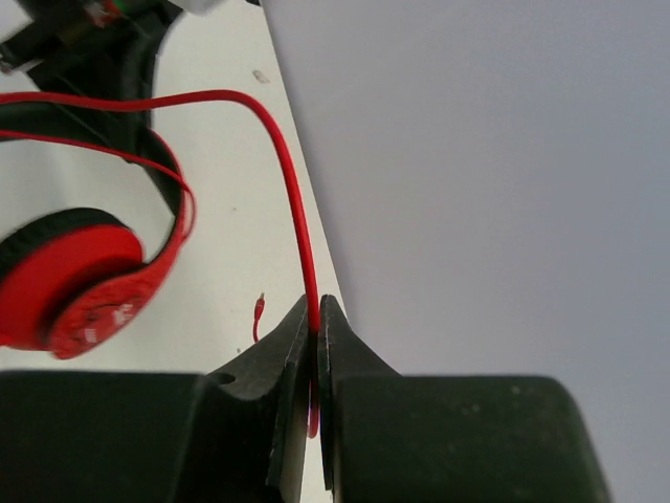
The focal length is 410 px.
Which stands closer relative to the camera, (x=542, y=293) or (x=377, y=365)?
(x=377, y=365)

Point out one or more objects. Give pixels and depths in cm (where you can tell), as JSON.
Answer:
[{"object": "red ear cup", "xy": [73, 278], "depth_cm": 20.5}, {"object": "plug", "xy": [259, 309], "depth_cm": 60.0}, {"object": "red cable", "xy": [291, 178]}, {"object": "back wall", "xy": [471, 157], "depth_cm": 53.7}]

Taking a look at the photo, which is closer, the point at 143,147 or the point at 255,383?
the point at 255,383

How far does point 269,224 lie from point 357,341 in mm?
569

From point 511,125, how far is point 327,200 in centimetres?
33.3

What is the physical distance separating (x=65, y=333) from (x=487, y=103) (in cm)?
50.6

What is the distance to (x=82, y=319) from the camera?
8.33 inches

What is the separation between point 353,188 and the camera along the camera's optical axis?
0.69 metres

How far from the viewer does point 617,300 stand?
44.1cm

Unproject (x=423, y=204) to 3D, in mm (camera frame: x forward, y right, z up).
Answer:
(596, 128, 77)

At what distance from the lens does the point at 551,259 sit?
1.586 ft

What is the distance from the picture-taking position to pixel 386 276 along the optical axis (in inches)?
25.91

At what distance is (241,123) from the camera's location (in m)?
0.67

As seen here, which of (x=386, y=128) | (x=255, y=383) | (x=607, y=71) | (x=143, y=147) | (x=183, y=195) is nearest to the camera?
(x=255, y=383)

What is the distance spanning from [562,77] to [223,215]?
0.47 metres

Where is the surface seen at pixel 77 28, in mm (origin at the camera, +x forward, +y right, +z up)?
(230, -146, 130)

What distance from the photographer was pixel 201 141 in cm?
60.5

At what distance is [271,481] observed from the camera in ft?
0.21
